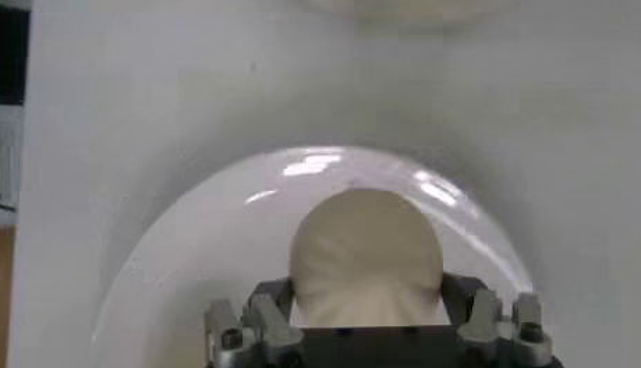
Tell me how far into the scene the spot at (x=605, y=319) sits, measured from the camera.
34.1 centimeters.

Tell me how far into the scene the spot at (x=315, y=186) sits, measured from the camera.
33.0 centimeters.

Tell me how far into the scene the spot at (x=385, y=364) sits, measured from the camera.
14.6 centimeters.

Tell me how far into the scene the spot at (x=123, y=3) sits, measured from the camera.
36.0 centimeters.

